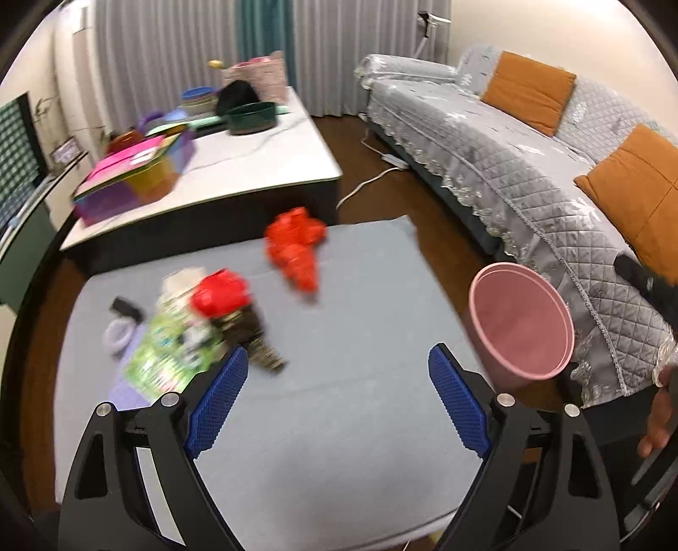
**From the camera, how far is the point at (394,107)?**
1122 mm

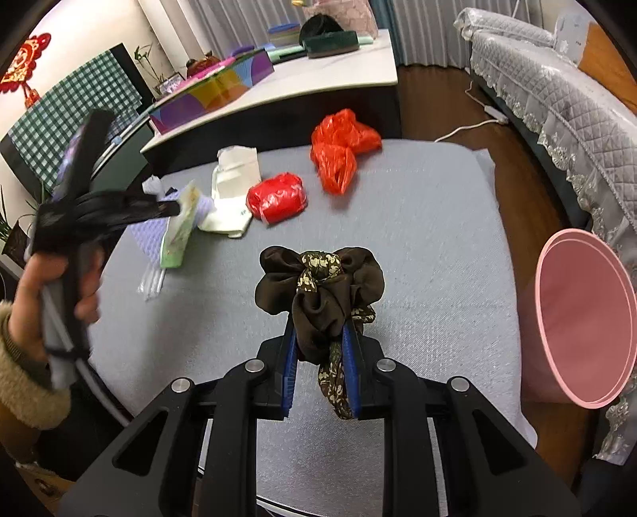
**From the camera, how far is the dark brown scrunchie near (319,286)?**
110 mm

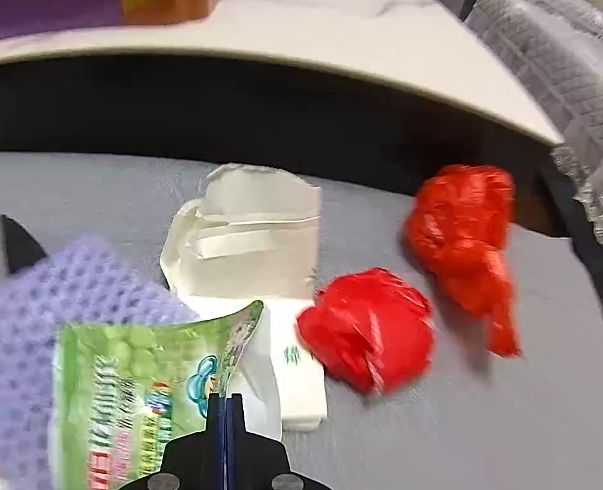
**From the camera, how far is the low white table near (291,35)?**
270 mm

